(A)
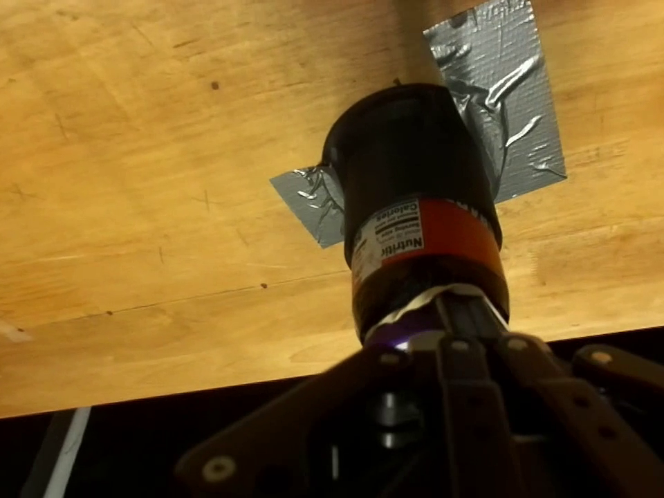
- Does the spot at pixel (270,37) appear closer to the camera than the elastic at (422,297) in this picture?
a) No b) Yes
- a)
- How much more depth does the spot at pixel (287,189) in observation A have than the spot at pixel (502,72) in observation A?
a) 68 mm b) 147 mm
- a)
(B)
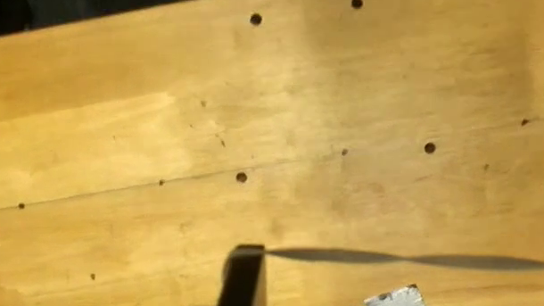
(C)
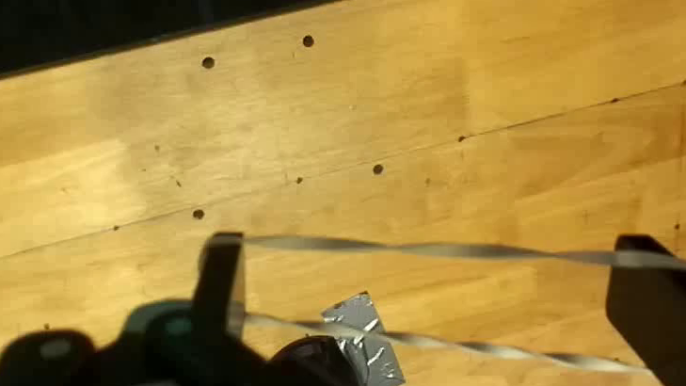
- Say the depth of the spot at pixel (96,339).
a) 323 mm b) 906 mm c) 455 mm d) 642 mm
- d)
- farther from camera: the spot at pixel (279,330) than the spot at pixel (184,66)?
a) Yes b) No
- a)
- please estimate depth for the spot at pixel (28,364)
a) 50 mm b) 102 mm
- b)
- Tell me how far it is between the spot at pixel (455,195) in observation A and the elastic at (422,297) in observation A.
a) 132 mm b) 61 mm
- b)
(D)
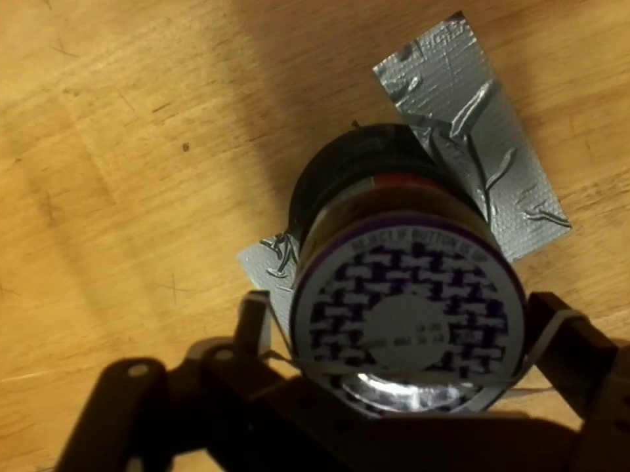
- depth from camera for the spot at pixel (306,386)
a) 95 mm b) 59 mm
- a)
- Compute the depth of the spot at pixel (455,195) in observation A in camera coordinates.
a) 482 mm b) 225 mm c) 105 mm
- b)
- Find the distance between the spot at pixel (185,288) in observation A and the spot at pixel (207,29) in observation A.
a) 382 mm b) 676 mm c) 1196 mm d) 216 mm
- d)
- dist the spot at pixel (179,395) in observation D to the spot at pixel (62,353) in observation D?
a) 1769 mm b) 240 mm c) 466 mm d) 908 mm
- b)
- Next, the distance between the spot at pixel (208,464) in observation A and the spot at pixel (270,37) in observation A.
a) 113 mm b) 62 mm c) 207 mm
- c)
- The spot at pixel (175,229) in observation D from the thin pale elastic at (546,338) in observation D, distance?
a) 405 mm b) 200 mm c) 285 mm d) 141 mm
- b)
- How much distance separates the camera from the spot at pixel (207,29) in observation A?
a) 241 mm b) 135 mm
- a)
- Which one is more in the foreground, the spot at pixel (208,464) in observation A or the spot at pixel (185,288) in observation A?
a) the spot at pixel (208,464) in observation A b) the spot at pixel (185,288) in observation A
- a)
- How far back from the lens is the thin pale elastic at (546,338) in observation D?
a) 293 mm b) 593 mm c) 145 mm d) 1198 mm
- c)
